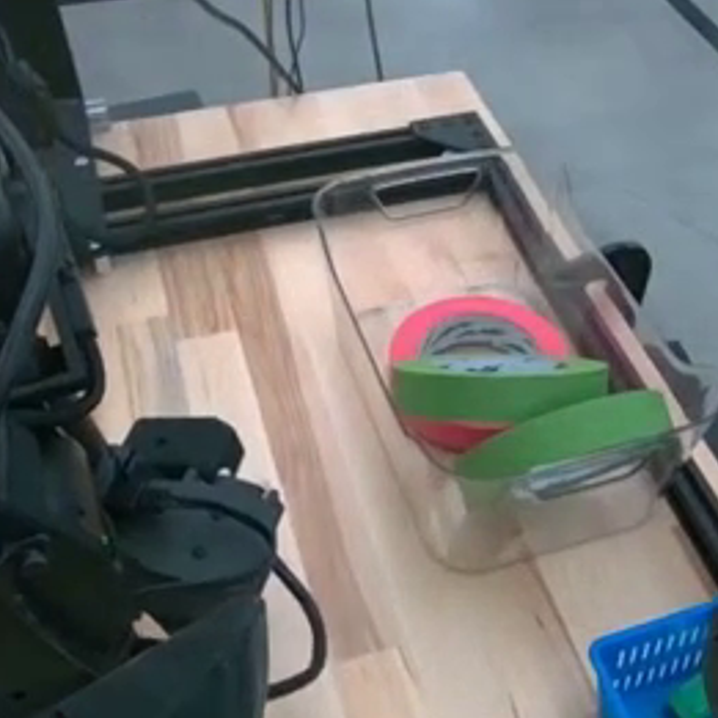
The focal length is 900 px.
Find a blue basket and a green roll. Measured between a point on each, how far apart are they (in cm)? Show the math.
Blue basket: at (645, 658), depth ≈ 45.5 cm
Green roll: at (499, 386), depth ≈ 45.6 cm
Offset across the image ≈ 15.8 cm
Depth offset = 45.6 − 45.5 = 0.1 cm
Distance = √(offset across the image² + depth offset²) = √(15.8² + 0.1²) = 15.8 cm
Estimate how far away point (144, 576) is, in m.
0.343
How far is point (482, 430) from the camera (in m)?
0.460
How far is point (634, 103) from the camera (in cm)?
237.7
